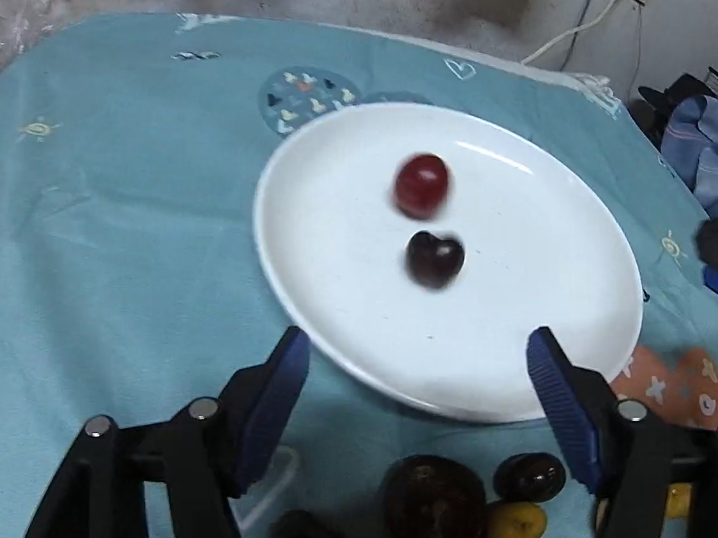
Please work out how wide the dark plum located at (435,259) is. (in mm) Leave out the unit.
33

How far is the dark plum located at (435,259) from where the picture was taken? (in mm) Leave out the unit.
216

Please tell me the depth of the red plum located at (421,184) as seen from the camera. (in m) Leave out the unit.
0.247

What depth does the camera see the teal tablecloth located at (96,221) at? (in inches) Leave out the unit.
7.3

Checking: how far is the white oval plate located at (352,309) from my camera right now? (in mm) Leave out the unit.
200

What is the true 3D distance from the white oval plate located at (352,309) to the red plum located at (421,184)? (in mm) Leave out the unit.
92

